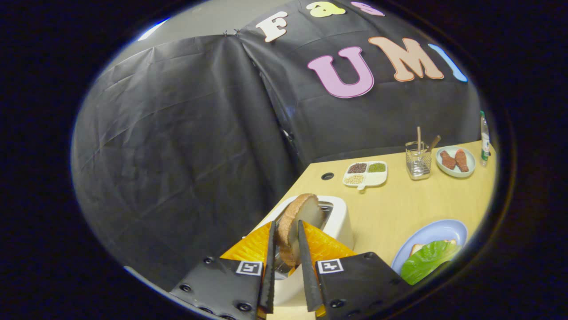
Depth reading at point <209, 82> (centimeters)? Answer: 55.6 cm
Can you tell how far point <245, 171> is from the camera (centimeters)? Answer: 68.3 cm
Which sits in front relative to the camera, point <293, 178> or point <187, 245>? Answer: Point <187, 245>
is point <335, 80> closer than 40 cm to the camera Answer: No
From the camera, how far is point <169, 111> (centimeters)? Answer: 43.2 cm
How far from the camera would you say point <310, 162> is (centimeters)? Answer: 89.3 cm
